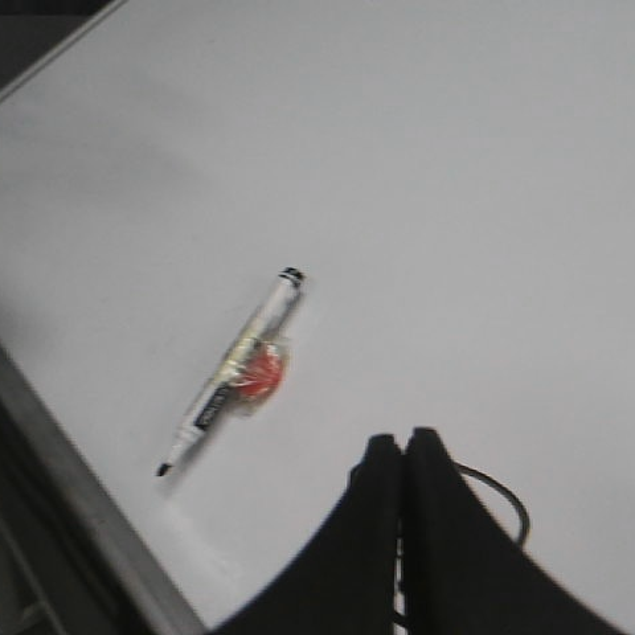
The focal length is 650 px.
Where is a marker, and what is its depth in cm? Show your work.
Position in the image: (248, 373)
Endpoints: (218, 366), (261, 395)
Size in the image = √((261 − 218)² + (395 − 366)²) = 52 px
Physical size ≈ 2.9 cm
Depth = focal length × physical size ÷ size in the image = 650 × 2.9 ÷ 52 = 36.2 cm
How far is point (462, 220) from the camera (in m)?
0.400
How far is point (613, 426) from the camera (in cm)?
31.1
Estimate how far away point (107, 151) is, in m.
0.548
